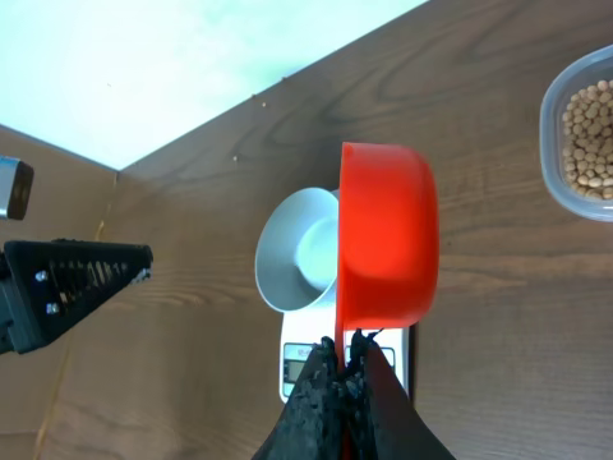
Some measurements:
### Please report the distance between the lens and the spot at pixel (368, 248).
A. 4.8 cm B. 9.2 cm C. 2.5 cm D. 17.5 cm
B. 9.2 cm

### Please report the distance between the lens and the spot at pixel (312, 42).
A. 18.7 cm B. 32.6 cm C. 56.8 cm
C. 56.8 cm

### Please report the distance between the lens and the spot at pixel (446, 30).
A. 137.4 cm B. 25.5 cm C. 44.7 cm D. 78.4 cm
C. 44.7 cm

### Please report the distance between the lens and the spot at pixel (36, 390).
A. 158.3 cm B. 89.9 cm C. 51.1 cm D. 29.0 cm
B. 89.9 cm

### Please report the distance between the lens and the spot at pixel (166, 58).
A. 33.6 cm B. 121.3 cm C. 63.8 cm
C. 63.8 cm

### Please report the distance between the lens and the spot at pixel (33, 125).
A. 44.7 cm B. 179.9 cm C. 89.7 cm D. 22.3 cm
C. 89.7 cm

